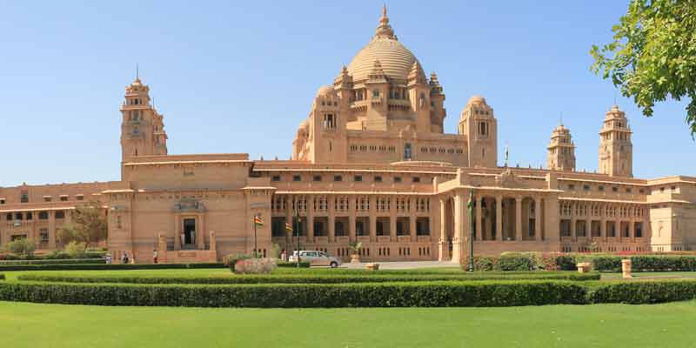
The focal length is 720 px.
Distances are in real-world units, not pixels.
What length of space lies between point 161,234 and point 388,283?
40.3 m

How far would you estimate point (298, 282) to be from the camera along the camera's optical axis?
89.7 feet

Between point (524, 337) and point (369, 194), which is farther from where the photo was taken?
point (369, 194)

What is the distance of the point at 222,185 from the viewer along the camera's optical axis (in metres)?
62.7

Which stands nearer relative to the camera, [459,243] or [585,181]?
[459,243]

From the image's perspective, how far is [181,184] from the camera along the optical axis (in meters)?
62.6

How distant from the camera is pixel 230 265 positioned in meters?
42.6

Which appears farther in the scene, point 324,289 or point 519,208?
point 519,208

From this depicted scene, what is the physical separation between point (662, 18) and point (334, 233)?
54.5 m

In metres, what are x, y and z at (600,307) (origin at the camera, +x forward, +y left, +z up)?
(23.73, -8.34, -4.41)

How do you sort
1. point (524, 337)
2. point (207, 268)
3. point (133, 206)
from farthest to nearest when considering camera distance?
point (133, 206)
point (207, 268)
point (524, 337)

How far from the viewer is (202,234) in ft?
202

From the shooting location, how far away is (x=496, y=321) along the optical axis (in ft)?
67.1

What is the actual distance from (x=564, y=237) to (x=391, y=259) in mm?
19987

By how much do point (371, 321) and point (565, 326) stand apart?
529cm

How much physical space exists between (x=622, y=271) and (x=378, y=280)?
780 inches

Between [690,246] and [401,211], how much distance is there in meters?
34.6

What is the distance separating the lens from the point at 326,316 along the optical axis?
21.4 meters

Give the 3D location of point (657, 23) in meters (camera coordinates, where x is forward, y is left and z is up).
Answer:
(16.42, -7.07, 3.43)

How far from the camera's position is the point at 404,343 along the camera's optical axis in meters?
17.0

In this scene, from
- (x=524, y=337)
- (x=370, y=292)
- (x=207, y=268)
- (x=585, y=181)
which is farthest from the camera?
(x=585, y=181)

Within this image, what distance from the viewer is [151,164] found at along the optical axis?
6244cm

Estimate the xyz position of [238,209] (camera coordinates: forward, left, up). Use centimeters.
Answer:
(6259, 951, -307)
